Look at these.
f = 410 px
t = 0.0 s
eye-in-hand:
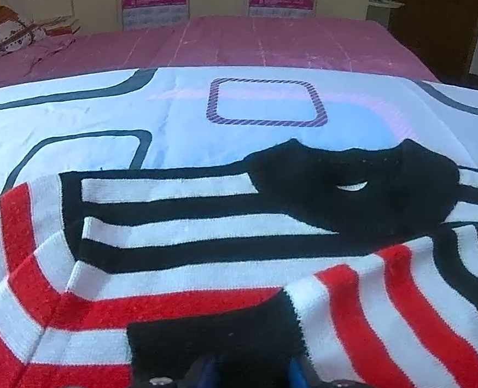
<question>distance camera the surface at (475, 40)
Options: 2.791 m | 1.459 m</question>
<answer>2.791 m</answer>
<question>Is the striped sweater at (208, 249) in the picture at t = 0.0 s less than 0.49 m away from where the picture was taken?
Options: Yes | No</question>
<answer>Yes</answer>
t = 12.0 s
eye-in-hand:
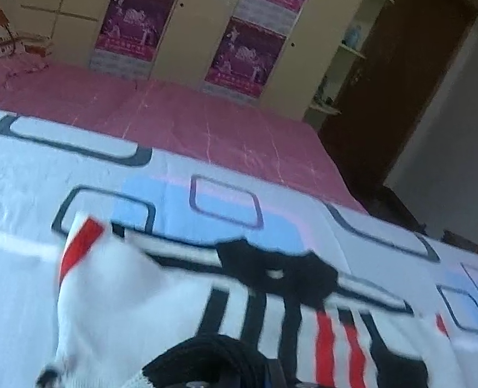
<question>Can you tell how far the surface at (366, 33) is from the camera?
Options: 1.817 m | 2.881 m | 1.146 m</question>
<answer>2.881 m</answer>
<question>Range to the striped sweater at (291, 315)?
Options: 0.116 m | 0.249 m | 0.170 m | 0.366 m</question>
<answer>0.366 m</answer>
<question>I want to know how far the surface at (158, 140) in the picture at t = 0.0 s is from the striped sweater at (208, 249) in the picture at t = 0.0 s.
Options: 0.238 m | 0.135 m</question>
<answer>0.135 m</answer>
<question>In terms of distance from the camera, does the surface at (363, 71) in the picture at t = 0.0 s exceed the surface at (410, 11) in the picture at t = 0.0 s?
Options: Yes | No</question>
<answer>No</answer>
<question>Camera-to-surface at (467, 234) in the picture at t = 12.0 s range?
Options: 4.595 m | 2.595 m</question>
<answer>2.595 m</answer>
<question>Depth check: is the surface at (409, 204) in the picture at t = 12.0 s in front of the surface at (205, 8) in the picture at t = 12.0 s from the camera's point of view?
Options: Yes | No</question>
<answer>No</answer>
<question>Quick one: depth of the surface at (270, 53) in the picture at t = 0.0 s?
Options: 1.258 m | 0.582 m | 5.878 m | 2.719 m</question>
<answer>1.258 m</answer>
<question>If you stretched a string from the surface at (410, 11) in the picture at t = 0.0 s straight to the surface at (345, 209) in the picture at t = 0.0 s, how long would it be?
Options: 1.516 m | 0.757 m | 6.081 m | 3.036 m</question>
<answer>3.036 m</answer>
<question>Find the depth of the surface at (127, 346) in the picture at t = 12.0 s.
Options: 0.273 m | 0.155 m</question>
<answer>0.273 m</answer>
